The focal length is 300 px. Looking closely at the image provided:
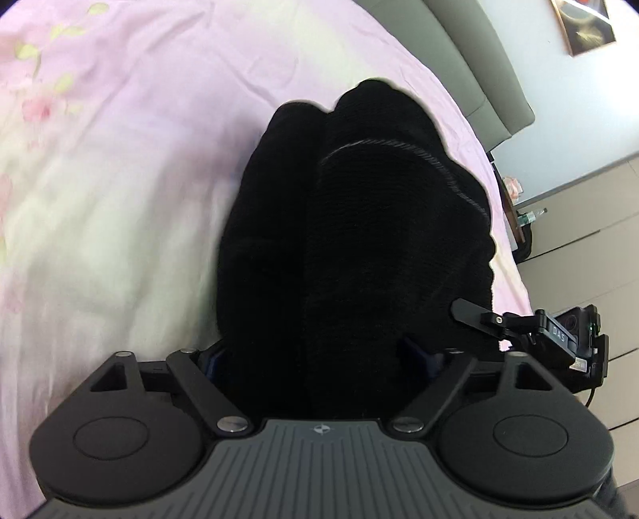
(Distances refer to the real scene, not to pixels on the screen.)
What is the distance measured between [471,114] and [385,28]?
607 mm

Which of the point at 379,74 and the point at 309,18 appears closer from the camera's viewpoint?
the point at 309,18

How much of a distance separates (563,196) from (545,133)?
2.056 feet

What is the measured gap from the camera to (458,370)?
83 millimetres

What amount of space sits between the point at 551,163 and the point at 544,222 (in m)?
0.472

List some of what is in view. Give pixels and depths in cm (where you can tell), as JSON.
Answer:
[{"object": "pink bedspread", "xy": [120, 160]}, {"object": "black corduroy pants", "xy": [352, 248]}, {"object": "grey headboard", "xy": [479, 60], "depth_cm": 97.3}]

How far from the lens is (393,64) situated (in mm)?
731

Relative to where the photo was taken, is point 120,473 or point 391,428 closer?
point 120,473

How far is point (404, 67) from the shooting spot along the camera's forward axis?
777 mm

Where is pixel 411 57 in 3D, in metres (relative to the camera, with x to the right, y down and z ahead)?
(0.319, -0.744, 0.836)

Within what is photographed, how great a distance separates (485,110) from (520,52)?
47.0cm

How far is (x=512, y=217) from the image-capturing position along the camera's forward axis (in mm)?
1483

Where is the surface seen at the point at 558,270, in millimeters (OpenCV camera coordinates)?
(1726, 8, 1688)

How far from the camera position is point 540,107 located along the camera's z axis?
1267mm

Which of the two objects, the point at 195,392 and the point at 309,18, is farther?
the point at 309,18

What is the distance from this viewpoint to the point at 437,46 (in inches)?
36.93

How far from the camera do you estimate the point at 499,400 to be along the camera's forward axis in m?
0.062

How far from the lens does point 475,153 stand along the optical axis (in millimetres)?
965
